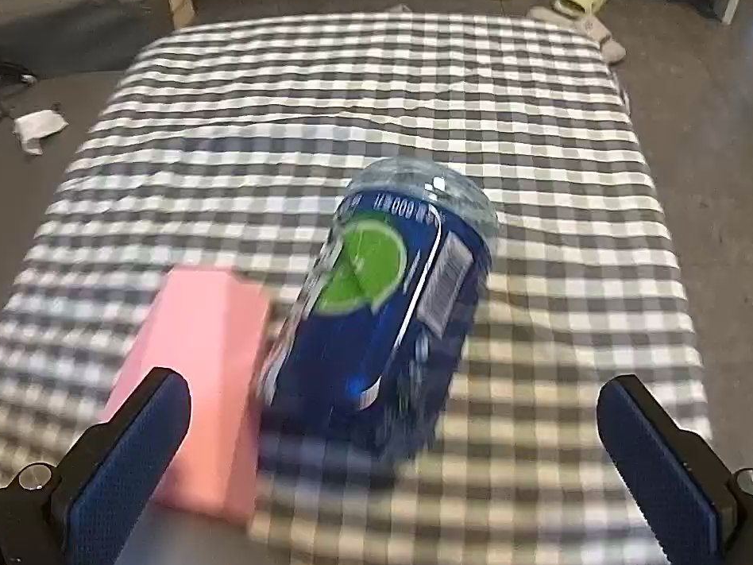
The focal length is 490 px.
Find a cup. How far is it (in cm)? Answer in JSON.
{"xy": [388, 310], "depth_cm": 15.9}
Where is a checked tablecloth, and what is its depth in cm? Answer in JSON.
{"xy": [396, 80], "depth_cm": 32.2}
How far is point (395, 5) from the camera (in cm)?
131.2
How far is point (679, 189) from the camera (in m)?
0.883
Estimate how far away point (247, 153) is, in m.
0.287
